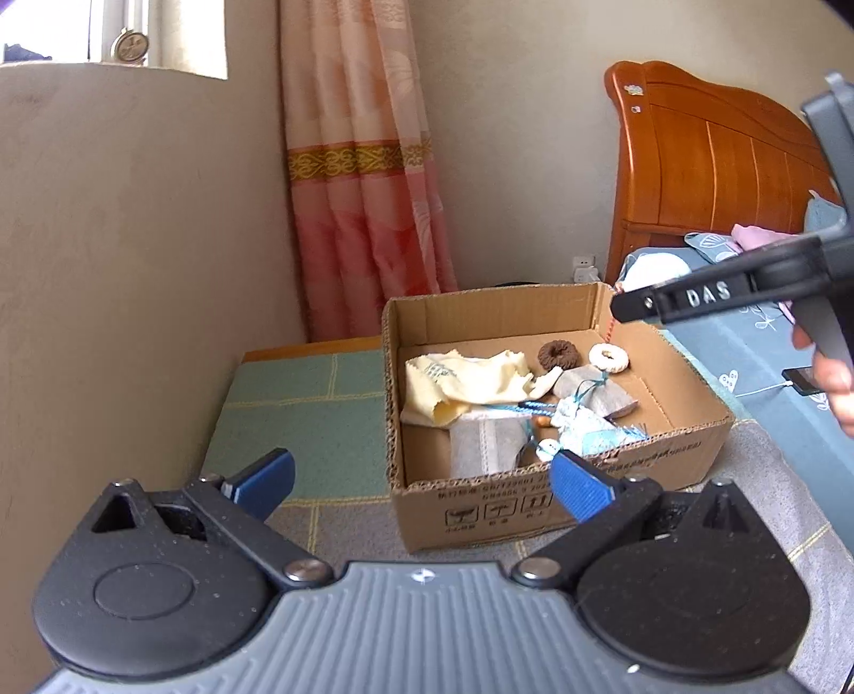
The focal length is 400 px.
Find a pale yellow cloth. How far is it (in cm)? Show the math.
Location: (443, 384)
Edge pixels: (406, 388), (550, 389)
Size in the image = sqrt((550 - 406)**2 + (389 - 388)**2) = 144 px
Real size ~ 13.2 cm
Depth = focal length * real size / size in the image = 400 * 13.2 / 144 = 36.7 cm
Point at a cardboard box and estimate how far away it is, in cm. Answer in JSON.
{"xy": [576, 314], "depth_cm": 45.6}
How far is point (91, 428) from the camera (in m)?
0.194
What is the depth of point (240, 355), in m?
0.485
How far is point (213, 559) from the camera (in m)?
0.057
